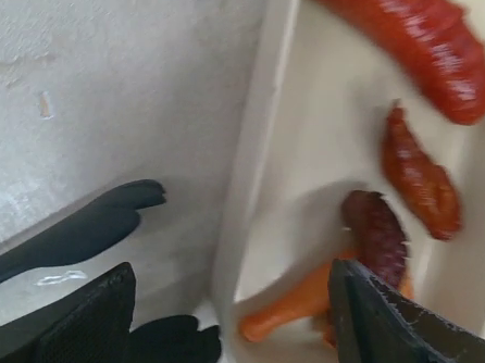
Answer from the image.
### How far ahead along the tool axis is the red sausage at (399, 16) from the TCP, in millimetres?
68 millimetres

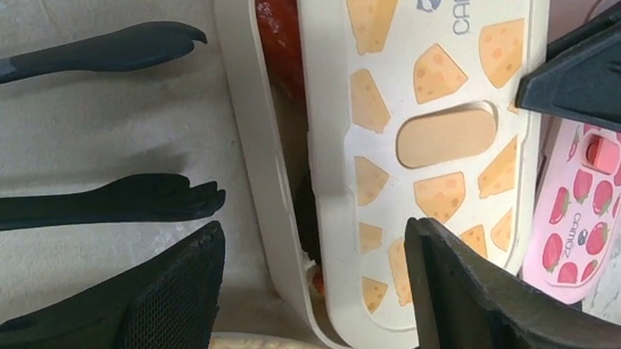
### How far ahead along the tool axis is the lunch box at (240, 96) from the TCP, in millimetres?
61 millimetres

